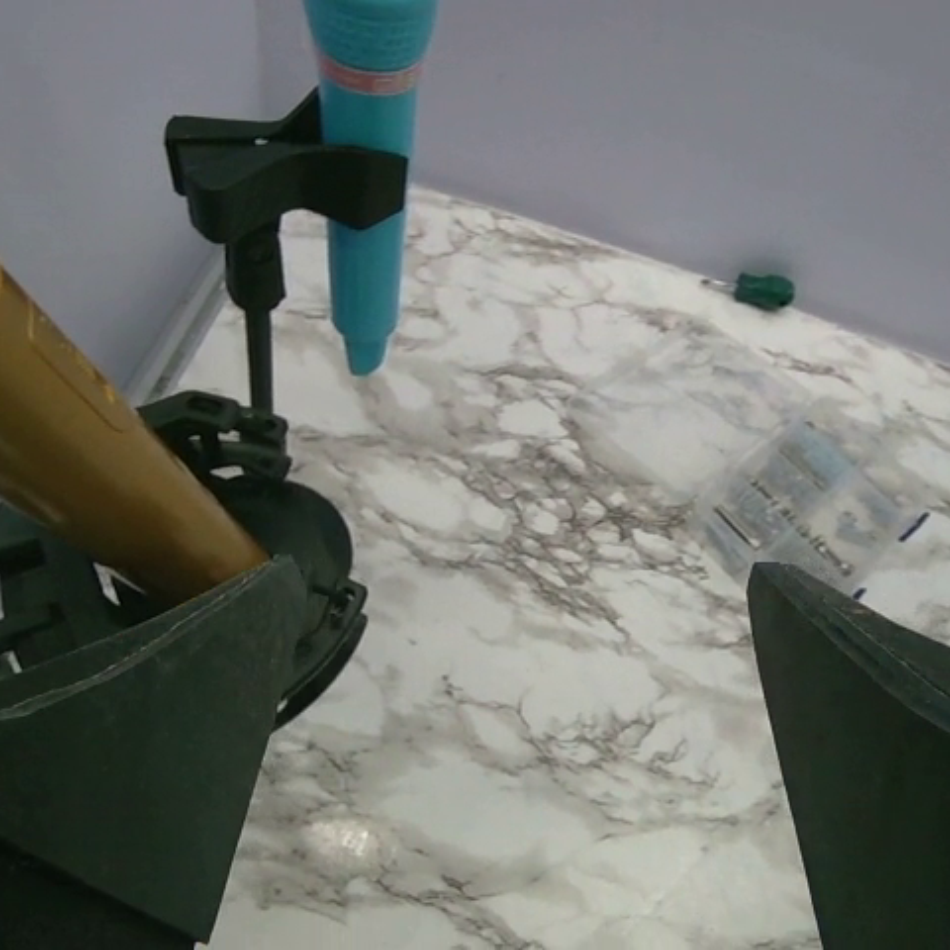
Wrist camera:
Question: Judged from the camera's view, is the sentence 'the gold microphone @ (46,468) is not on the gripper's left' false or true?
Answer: false

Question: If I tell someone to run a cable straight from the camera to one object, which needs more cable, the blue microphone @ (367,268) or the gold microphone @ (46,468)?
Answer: the blue microphone

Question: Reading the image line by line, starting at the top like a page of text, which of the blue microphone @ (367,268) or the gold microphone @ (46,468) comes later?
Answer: the gold microphone

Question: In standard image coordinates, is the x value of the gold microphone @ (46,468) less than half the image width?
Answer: yes

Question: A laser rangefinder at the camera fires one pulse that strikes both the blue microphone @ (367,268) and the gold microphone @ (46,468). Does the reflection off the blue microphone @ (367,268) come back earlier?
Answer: no

